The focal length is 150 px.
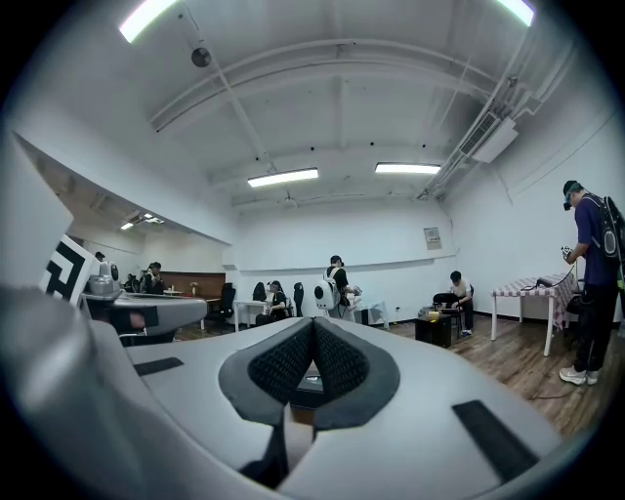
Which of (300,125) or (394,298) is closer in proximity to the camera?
(300,125)

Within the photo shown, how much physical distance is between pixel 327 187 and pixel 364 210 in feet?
3.728

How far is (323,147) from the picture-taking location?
2578 mm

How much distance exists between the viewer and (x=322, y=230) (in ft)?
12.536

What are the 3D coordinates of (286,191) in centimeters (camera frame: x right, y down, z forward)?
(-61.3, -127.6, 346.1)

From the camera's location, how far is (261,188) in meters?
3.586

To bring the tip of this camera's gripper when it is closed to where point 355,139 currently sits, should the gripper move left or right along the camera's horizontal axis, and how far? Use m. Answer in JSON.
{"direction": "right", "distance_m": 0.825}

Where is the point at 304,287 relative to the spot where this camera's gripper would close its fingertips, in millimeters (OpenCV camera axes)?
(-187, 1031, 3531)

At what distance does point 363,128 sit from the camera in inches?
83.97

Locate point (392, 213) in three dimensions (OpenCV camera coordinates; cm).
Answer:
(211.3, -82.1, 359.9)

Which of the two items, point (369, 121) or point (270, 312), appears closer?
point (369, 121)

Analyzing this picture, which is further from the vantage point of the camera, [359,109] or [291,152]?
[291,152]

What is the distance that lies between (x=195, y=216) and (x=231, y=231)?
1.273m

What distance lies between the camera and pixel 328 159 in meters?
2.798

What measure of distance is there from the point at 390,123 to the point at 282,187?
8.855 ft

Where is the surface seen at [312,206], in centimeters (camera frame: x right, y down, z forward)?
(0.2, -104.6, 401.3)

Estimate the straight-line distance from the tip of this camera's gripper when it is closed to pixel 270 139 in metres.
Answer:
3.084

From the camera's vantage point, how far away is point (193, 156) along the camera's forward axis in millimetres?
2394

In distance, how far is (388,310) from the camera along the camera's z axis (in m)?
3.180

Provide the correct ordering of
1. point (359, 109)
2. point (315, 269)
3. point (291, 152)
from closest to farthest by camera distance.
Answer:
point (359, 109)
point (291, 152)
point (315, 269)

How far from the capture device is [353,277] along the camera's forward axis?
3.498 meters

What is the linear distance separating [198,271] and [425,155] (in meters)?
7.147

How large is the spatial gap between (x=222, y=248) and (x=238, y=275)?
3.715ft

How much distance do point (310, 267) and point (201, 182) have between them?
10.836 feet

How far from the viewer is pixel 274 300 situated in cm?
284.5

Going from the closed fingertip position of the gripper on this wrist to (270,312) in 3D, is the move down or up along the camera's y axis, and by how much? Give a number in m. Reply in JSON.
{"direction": "down", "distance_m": 1.364}

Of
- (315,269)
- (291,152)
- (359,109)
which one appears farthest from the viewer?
(315,269)
